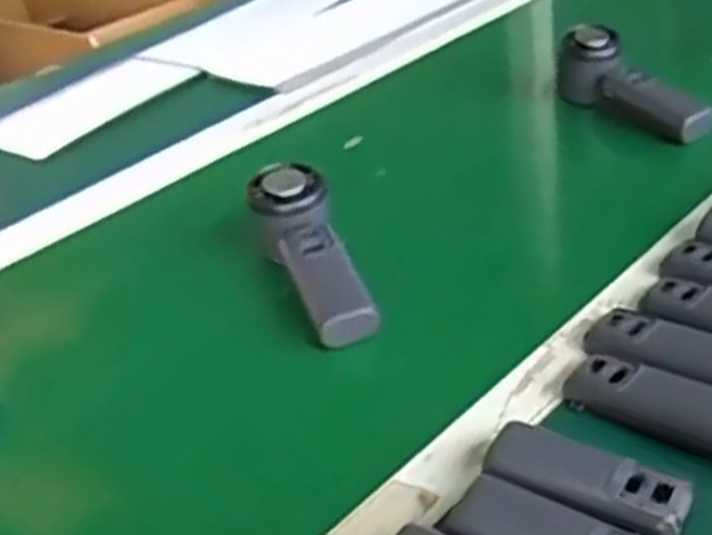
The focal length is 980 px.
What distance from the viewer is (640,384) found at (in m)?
0.529

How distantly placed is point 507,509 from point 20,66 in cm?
96.0

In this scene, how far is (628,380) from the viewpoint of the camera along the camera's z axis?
1.750ft

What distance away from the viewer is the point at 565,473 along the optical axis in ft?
1.584

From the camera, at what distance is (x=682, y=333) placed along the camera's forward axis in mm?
563

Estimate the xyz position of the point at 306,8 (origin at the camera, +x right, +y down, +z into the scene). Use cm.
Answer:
(-5.2, -29.4, 117.7)

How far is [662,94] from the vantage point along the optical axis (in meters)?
0.828

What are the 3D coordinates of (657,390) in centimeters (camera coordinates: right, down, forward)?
(16.7, 6.8, 52.5)

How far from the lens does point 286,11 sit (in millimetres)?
1177

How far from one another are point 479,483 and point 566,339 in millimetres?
151

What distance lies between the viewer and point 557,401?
0.551 metres

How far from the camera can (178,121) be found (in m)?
0.997

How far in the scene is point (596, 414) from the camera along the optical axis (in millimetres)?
534

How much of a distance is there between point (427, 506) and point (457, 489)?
19 millimetres

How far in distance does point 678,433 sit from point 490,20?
70.0 centimetres

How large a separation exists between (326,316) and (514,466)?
0.624ft

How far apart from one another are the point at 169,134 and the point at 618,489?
0.648 meters

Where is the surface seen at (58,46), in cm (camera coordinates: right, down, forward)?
(-33.5, -24.9, 122.0)
